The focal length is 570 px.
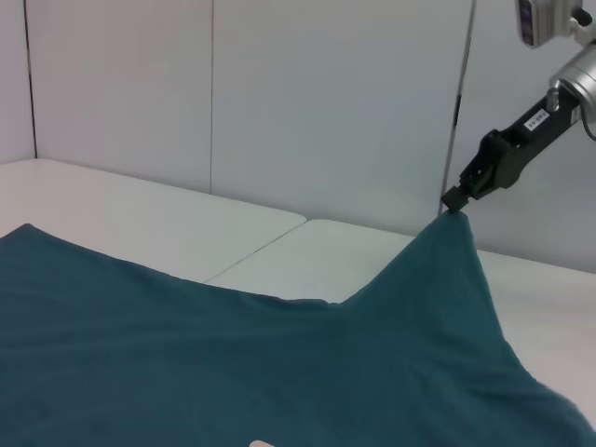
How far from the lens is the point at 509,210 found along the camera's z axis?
0.778 m

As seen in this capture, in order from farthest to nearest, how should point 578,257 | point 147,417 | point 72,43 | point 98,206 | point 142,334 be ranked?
point 72,43
point 98,206
point 578,257
point 142,334
point 147,417

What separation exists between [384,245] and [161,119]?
454 mm

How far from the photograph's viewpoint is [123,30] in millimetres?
965

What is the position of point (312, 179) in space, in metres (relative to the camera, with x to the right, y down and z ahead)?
(0.032, -0.076, 0.891)

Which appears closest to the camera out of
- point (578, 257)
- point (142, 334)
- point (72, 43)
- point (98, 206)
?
point (142, 334)

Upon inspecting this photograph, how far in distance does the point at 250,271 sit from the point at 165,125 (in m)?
0.422

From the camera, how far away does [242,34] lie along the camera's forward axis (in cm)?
87.6

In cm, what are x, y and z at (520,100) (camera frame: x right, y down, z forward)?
(29.3, -16.4, 73.6)

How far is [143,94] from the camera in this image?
3.224ft

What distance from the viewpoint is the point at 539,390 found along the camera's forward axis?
45.5 centimetres

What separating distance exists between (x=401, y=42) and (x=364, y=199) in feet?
0.755

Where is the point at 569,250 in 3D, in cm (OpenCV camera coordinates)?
(36.7, 3.1, 75.9)

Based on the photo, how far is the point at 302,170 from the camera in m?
0.895

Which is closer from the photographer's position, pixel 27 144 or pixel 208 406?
pixel 208 406

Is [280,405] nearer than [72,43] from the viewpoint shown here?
Yes

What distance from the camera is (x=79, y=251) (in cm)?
68.3

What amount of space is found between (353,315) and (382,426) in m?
0.169

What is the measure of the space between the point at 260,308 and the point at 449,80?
1.374 ft

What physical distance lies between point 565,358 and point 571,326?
7.5 centimetres

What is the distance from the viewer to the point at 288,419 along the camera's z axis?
412 mm

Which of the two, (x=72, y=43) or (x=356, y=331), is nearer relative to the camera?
(x=356, y=331)

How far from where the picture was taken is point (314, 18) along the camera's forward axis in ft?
2.697
